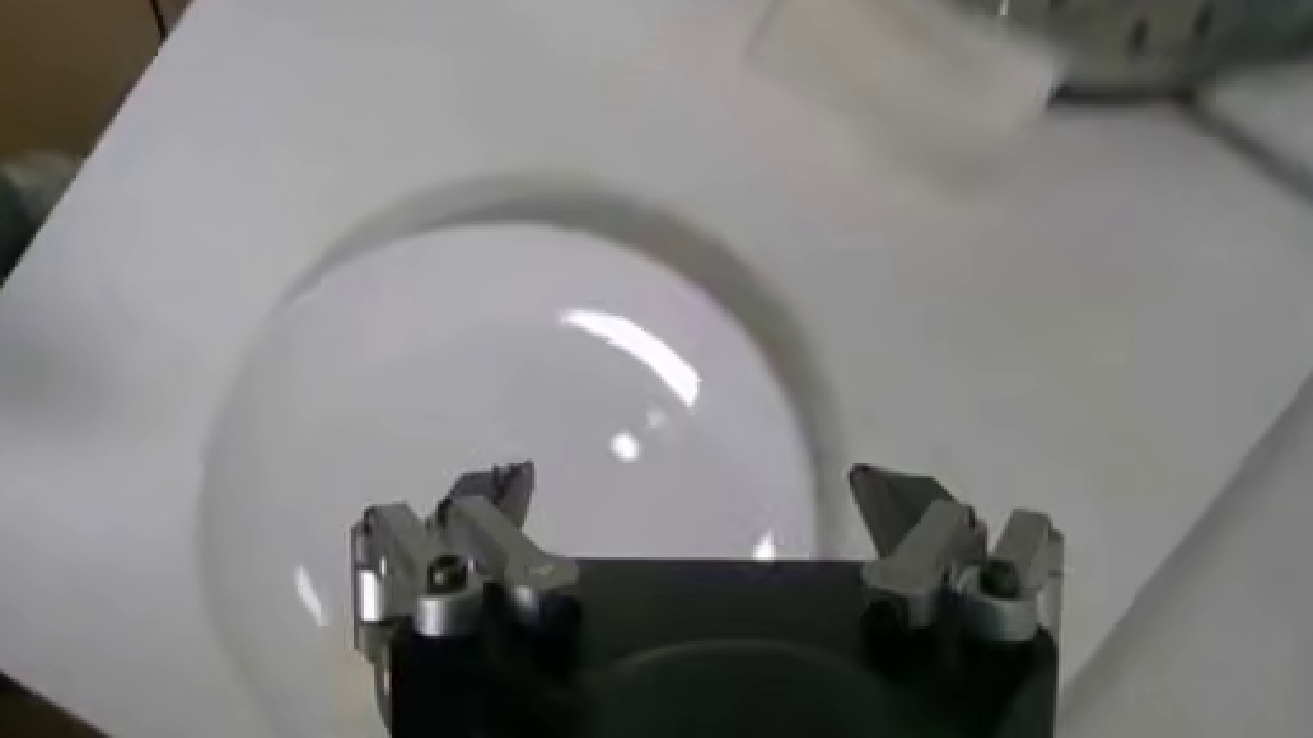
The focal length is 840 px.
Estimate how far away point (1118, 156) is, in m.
0.441
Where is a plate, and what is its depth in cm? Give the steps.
Position in the image: (497, 342)
Edge pixels: (204, 573), (746, 334)
Size in the image = sqrt((746 - 204)^2 + (573 - 334)^2) = 592 px
Physical size ≈ 29.4 cm
Distance from the camera = focal length * physical size / size in the image = 840 * 29.4 / 592 = 41.7 cm
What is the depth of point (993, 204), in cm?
44.1
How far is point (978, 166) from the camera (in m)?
0.438
